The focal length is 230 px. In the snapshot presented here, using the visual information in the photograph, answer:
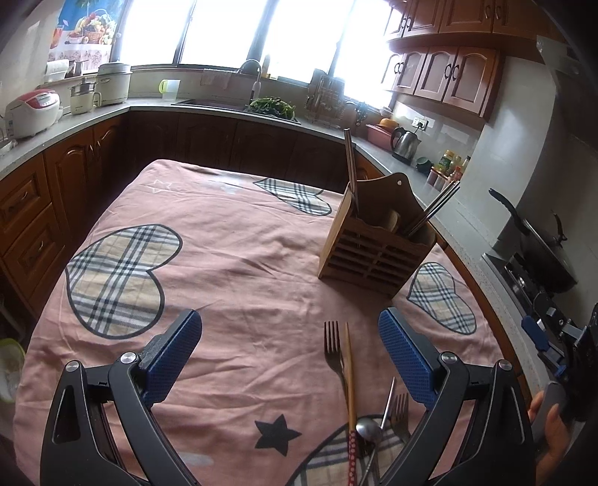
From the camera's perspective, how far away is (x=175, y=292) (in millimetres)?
259

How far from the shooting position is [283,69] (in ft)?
5.002

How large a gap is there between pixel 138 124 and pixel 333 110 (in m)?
1.337

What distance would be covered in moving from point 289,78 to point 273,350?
1.993 m

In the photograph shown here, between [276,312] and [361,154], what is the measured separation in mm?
1192

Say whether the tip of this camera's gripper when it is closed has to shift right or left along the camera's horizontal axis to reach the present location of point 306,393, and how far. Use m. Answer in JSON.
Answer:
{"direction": "right", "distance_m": 0.020}

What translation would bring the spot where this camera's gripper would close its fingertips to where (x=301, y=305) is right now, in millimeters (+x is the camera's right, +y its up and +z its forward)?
(18, -47, 177)

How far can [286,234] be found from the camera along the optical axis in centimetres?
41.7

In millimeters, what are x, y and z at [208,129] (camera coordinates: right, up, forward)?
(-457, 667, 1161)

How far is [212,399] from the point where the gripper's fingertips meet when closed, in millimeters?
141

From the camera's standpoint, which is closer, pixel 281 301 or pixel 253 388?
pixel 253 388

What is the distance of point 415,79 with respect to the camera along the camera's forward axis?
1036 millimetres

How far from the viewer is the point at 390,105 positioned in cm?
172.3

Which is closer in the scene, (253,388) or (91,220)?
(253,388)

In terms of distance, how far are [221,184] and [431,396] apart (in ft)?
1.750

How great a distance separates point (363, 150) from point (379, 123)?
703mm

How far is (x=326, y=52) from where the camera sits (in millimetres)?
1447

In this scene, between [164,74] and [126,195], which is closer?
[126,195]

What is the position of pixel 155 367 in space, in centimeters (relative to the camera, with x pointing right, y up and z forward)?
(-4.8, -4.5, 6.6)

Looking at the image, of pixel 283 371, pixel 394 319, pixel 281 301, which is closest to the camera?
pixel 394 319

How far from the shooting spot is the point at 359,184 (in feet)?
1.070

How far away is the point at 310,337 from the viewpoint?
0.269 metres

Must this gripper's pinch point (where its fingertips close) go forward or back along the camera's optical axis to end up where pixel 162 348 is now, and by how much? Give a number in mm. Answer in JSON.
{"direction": "back", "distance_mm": 55}

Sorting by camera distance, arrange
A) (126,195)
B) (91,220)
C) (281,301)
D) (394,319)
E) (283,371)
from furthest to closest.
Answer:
(91,220) > (126,195) > (281,301) > (283,371) > (394,319)

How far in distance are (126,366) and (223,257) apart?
27.6cm

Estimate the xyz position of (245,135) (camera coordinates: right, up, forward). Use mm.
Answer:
(-245, 631, 1211)

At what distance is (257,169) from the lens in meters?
1.357
